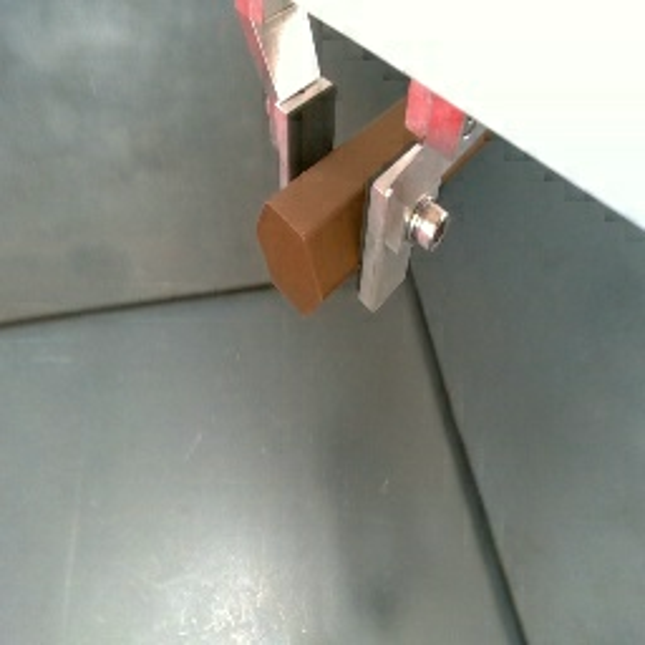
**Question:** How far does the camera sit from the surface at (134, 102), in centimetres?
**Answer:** 27.8 centimetres.

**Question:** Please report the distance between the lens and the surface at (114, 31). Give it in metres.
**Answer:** Depth: 0.268 metres.

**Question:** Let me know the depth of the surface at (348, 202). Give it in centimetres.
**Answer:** Maybe 12.5 centimetres.

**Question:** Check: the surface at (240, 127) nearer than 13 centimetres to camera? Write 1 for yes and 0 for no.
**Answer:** 0

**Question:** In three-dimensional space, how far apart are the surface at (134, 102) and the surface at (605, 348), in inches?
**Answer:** Best guess: 12.6 inches.

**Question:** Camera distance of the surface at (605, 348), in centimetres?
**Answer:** Estimated at 21.4 centimetres.

